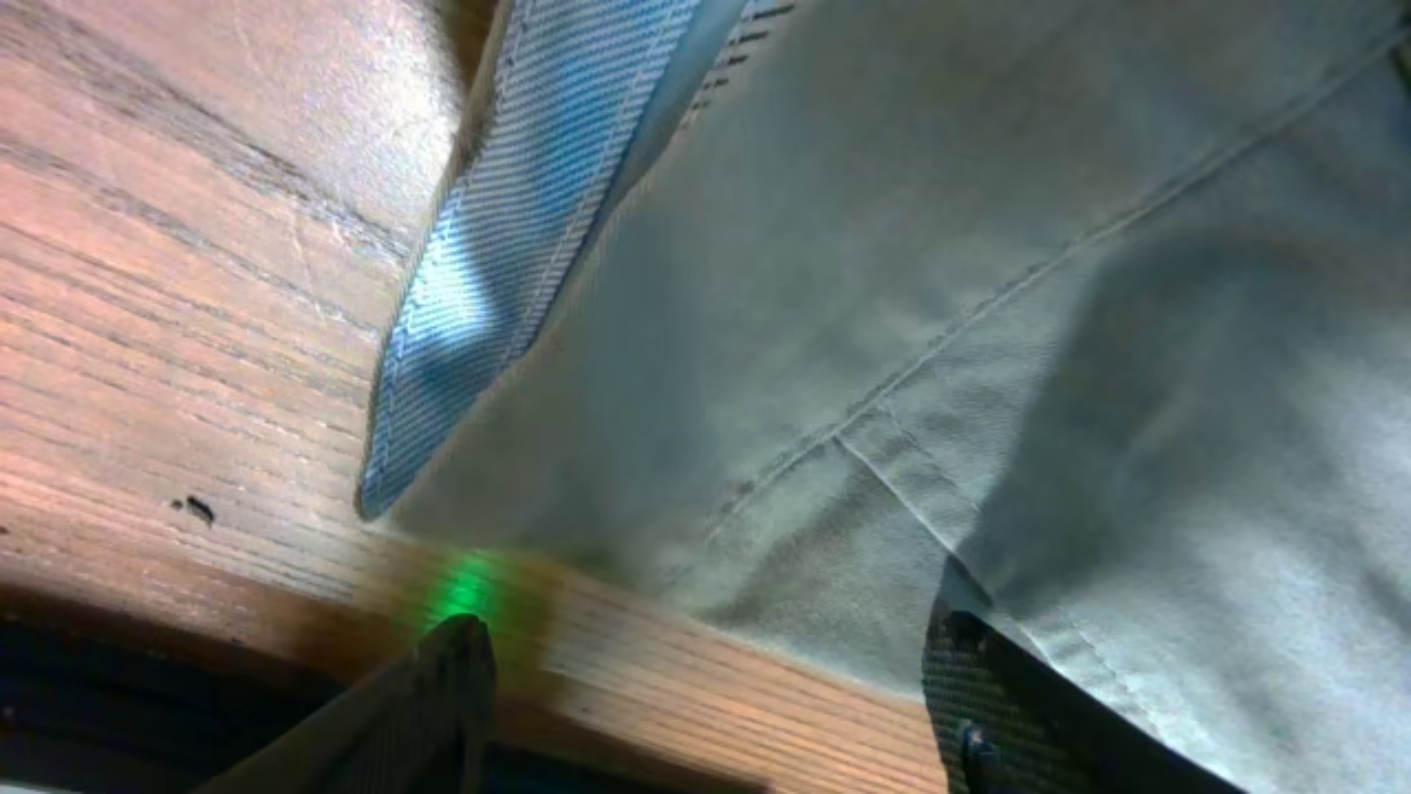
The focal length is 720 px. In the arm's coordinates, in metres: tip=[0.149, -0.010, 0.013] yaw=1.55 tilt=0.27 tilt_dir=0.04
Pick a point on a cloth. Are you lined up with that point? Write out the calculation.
Cloth: at (982, 318)
Where the gripper would land: (701, 527)
Error right in the picture ≈ 0.034 m
Error up in the picture ≈ 0.039 m
Picture right, in the arm's axes = (cos(yaw), sin(yaw)) = (cos(1.55), sin(1.55)) = (0.021, 1.000)
Picture up, in the arm's axes = (-sin(yaw), cos(yaw)) = (-1.000, 0.021)
Move = error right × picture right + error up × picture up = 0.034 × (0.021, 1.000) + 0.039 × (-1.000, 0.021) = (-0.038, 0.035) m
Target = tip + move = (0.149, -0.010) + (-0.038, 0.035) = (0.111, 0.025) m
Distance to move = √((-0.038)² + 0.035²) = 0.052 m
Lined up (within 0.02 m)? 0.052 ≥ 0.02, so no
